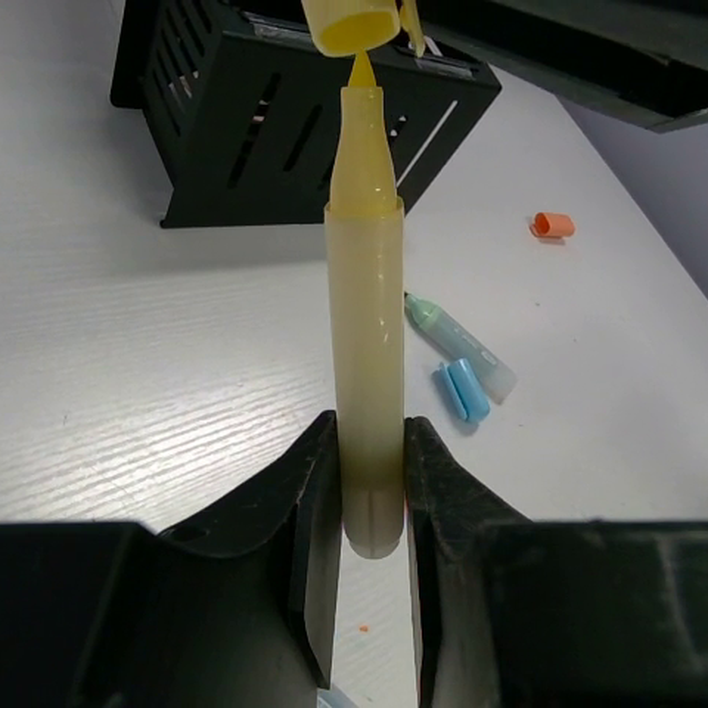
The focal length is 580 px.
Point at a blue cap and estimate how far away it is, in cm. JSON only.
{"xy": [463, 394], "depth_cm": 37.0}
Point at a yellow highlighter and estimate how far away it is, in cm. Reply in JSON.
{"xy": [366, 207], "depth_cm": 9.5}
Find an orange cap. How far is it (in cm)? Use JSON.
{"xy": [549, 224], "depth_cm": 53.3}
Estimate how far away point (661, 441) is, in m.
0.481
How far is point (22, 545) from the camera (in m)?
0.034
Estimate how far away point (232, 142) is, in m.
0.298
